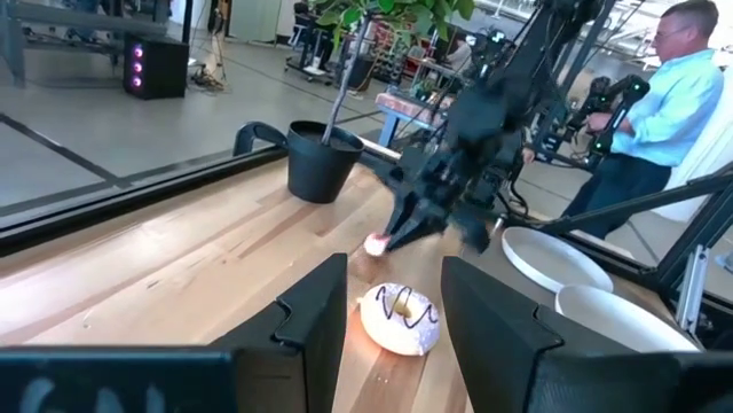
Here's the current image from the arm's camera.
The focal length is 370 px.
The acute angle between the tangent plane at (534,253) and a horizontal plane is 1°.
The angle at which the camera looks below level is 24°.
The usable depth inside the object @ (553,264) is 0.014 metres.
